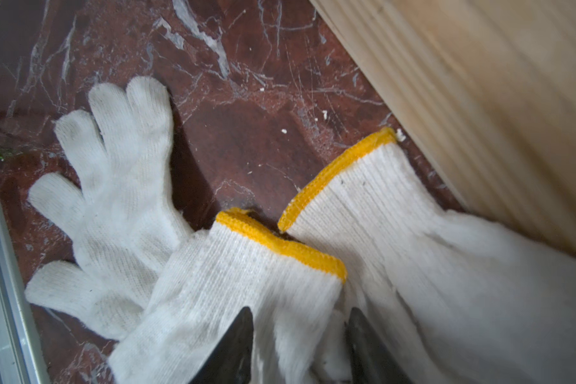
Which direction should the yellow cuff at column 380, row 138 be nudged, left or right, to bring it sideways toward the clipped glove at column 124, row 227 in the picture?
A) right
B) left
B) left
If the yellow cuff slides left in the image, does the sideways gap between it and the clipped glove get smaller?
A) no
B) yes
B) yes
